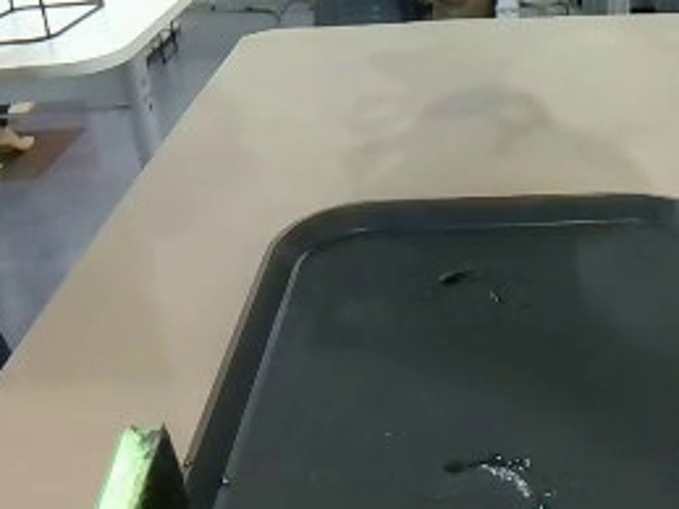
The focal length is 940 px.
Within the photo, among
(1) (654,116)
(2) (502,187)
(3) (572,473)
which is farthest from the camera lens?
(1) (654,116)

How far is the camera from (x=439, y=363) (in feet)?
1.50

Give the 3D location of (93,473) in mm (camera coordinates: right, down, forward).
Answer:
(-113, 100, 414)

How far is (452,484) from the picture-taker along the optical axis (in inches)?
15.30

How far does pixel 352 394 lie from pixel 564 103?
36.8cm

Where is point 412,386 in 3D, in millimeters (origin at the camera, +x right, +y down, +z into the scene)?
(34, 63, 445)

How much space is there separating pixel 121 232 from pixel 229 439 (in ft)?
0.75

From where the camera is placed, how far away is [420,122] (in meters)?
0.71

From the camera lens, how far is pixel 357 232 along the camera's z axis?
56.9 cm

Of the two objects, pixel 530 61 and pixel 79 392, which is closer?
pixel 79 392

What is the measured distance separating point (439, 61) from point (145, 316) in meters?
0.41

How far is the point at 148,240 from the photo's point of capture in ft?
1.95

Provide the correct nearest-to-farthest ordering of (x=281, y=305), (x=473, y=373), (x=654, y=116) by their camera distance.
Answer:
(x=473, y=373) → (x=281, y=305) → (x=654, y=116)

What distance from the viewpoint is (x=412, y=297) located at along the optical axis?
508 mm

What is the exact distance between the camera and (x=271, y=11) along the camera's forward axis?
4.01m

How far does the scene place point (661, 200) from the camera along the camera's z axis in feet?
1.75

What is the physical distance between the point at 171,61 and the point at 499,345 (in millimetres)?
3344

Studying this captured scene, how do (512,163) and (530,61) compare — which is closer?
(512,163)

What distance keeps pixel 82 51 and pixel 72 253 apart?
5.119 ft

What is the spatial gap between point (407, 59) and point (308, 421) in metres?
0.48

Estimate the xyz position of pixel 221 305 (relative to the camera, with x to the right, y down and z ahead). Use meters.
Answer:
(-0.066, 0.029, 0.520)

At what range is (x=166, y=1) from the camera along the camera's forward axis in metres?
1.05

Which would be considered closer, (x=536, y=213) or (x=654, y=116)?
(x=536, y=213)
